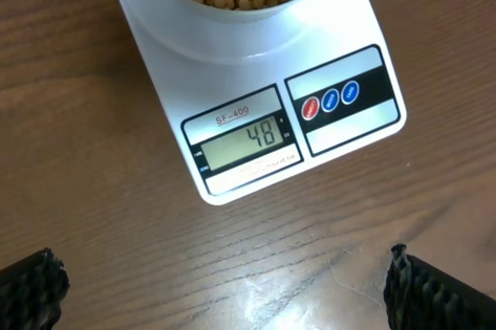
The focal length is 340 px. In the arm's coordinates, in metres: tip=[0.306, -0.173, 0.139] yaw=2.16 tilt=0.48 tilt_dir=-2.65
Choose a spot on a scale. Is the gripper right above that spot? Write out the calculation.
Scale: pixel (277, 85)
Where the gripper would land: (214, 206)
Gap right in the image ≈ 0.039 m
Gap up in the image ≈ 0.082 m
Image right, in the arm's axes = (cos(yaw), sin(yaw)) = (cos(2.16), sin(2.16)) = (-0.556, 0.831)
Image up, in the arm's axes = (-sin(yaw), cos(yaw)) = (-0.831, -0.556)
Move = gap right · image right + gap up · image up = 0.039 · (-0.556, 0.831) + 0.082 · (-0.831, -0.556) = (-0.090, -0.013) m
Goal = tip + move = (0.306, -0.173) + (-0.090, -0.013) = (0.216, -0.186) m
Length of the move = √((-0.090)² + (-0.013)²) = 0.091 m
Lined up (within 0.02 m)? 0.091 ≥ 0.02, so no
